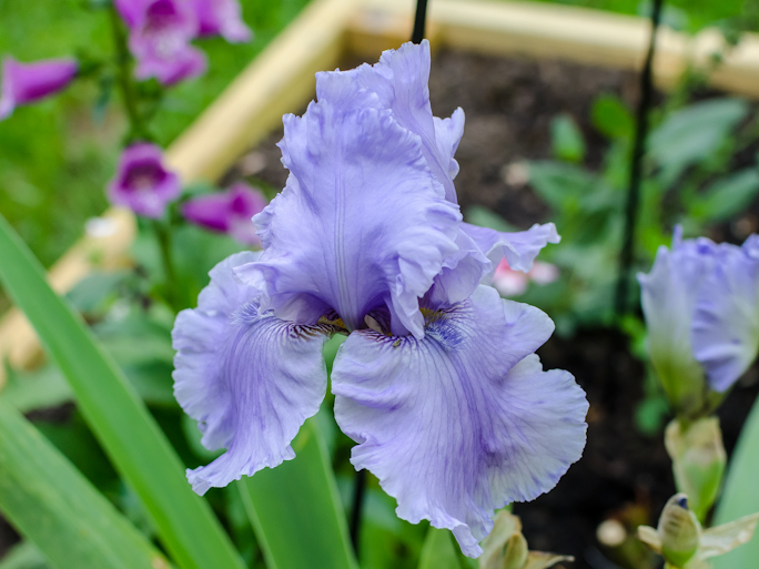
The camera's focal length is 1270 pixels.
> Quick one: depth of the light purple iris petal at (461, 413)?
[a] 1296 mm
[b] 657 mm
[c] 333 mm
[c]
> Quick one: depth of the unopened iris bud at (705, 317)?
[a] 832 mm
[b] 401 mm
[b]
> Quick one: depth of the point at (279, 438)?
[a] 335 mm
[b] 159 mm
[a]
